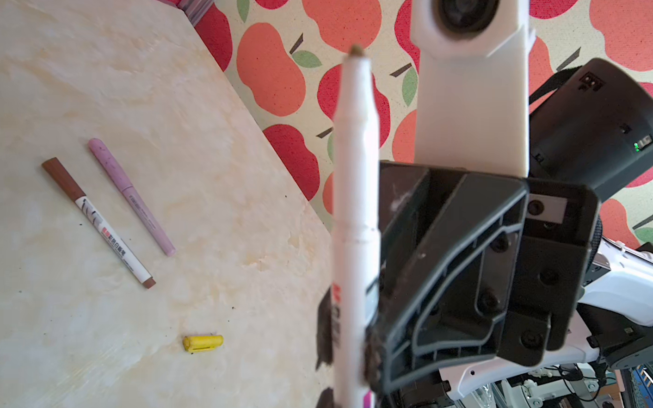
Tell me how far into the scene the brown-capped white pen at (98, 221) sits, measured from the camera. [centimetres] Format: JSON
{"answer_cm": 31.6}

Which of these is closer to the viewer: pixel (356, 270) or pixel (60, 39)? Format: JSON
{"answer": "pixel (356, 270)"}

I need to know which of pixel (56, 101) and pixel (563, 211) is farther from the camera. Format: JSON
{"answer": "pixel (56, 101)"}

